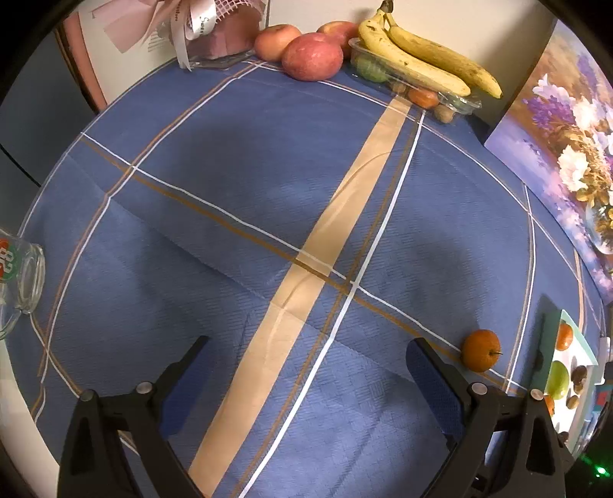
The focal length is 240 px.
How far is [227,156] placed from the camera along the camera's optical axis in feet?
0.60

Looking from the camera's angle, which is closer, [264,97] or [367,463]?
[367,463]

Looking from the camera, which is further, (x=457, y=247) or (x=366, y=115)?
(x=366, y=115)

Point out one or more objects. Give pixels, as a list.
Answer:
- bananas [421, 57]

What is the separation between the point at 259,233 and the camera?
0.545 feet

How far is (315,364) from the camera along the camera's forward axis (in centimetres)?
14.6

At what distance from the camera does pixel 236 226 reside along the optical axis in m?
0.17

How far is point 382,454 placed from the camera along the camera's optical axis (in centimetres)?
13.1

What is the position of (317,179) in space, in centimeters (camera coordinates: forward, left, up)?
(18.3, -0.6, 7.4)

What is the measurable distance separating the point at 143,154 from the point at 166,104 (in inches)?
3.64

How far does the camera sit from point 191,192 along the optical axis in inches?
6.71

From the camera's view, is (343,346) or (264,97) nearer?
(343,346)

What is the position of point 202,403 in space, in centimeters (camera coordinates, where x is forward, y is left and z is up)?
(13.0, 7.4, -9.2)

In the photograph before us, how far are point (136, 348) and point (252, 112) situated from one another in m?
0.24

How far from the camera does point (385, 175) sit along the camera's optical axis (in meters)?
0.19

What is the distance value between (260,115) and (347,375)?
25.0 cm

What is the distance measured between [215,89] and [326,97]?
14.1 cm

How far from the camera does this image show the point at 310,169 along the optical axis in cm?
18.6
